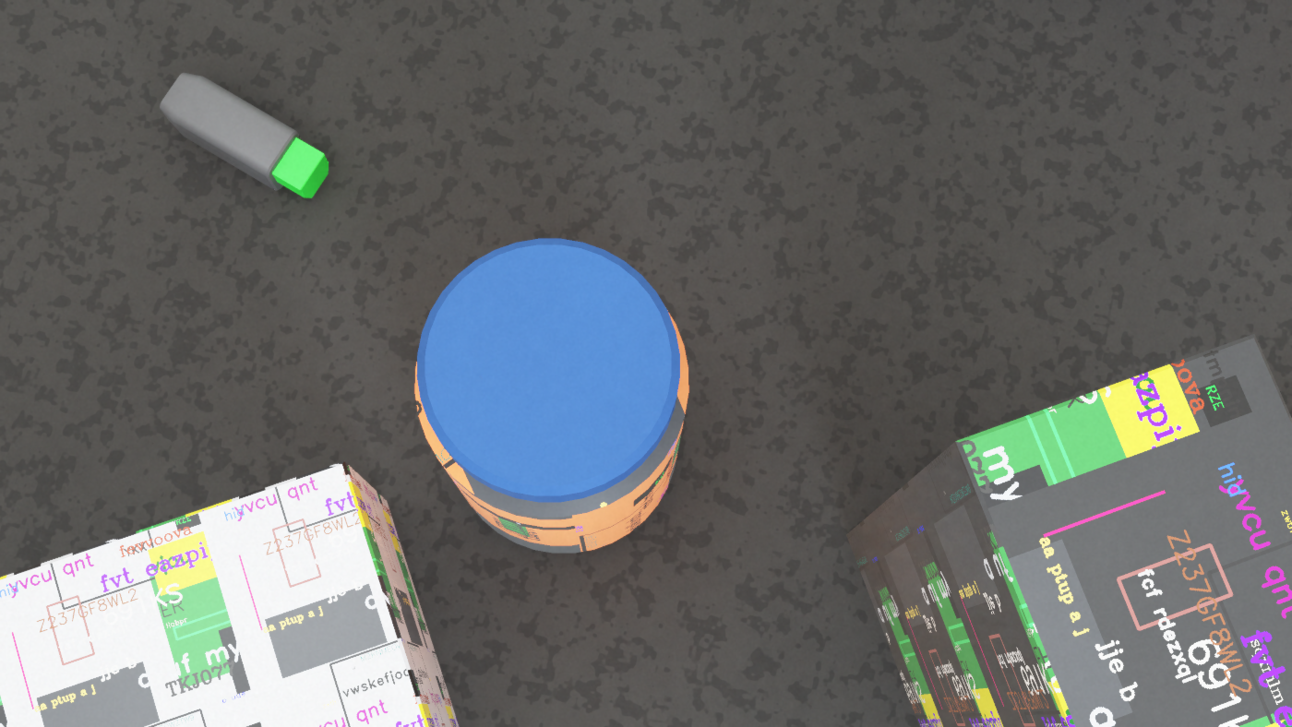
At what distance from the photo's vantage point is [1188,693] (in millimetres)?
322

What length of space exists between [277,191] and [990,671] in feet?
0.855

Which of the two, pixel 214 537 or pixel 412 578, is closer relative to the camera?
pixel 214 537

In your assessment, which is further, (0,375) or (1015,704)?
(0,375)

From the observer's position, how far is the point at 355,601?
0.414 metres

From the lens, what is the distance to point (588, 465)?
1.265 feet

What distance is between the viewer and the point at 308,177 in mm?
500

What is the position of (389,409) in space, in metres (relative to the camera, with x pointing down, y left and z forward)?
(0.013, 0.074, 0.502)

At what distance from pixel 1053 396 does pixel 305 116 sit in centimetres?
23.6

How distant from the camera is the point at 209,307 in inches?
20.00

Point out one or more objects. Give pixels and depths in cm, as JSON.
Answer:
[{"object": "plug", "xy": [244, 136], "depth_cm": 50.0}]

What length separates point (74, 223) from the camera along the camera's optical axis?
0.513 m

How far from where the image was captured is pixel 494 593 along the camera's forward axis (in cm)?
49.2

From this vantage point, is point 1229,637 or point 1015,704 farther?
point 1015,704

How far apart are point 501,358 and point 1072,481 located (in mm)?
131

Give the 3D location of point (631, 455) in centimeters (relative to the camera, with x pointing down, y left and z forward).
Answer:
(2.0, 0.3, 38.6)

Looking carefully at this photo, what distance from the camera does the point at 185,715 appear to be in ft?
1.339

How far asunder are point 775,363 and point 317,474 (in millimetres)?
148
